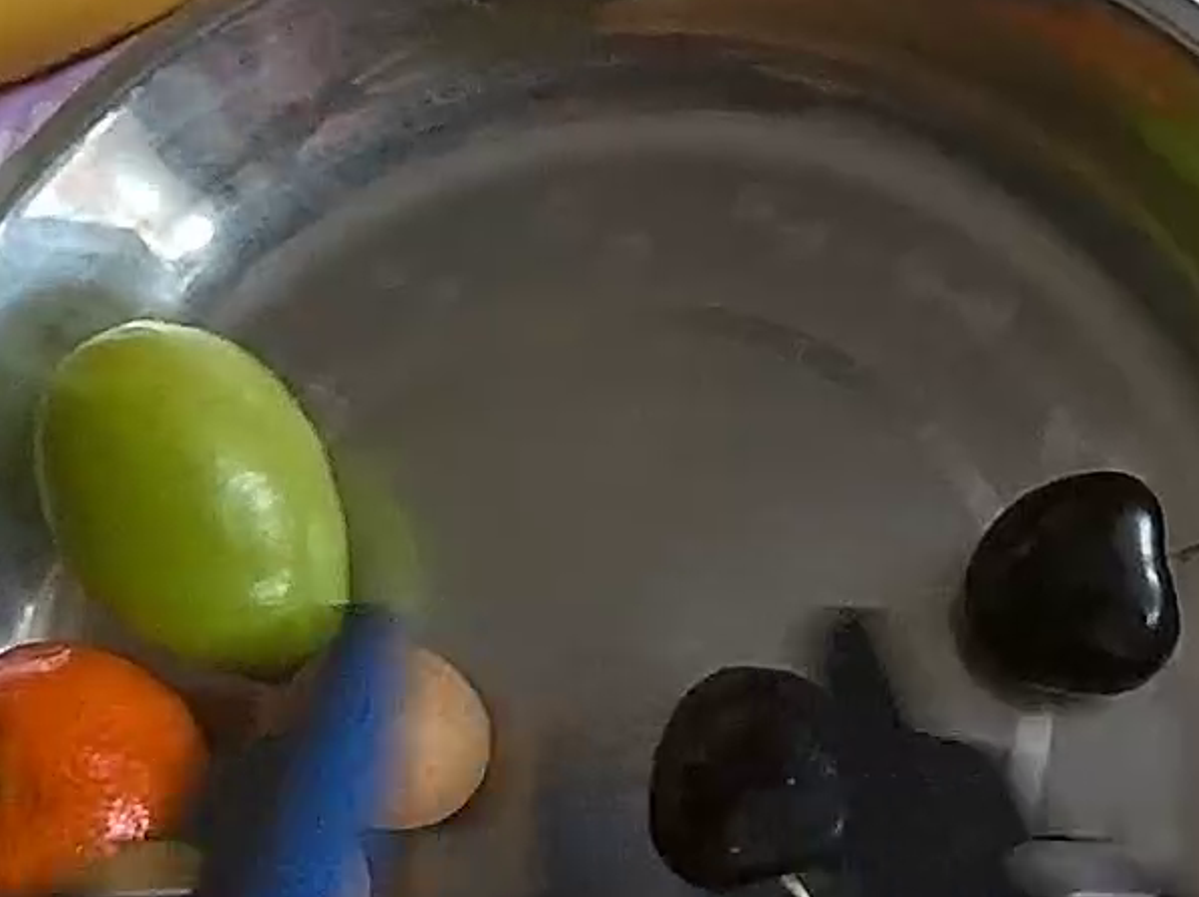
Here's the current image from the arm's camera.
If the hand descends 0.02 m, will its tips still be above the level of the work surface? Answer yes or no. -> Yes.
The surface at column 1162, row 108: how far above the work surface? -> 0.020 m.
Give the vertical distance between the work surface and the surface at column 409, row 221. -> 0.000 m.
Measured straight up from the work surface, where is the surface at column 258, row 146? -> 0.015 m.
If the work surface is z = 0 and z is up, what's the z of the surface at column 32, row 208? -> 0.029 m.
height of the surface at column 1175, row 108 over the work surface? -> 0.021 m.
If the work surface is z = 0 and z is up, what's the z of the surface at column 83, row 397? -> 0.032 m.
